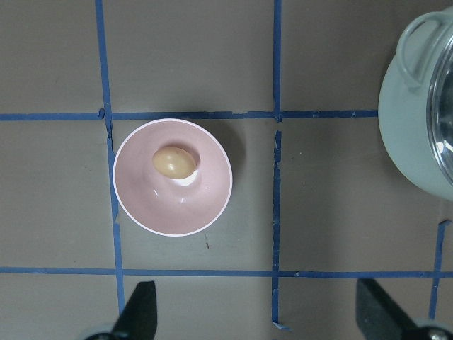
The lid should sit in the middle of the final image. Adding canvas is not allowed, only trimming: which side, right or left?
left
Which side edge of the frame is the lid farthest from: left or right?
left
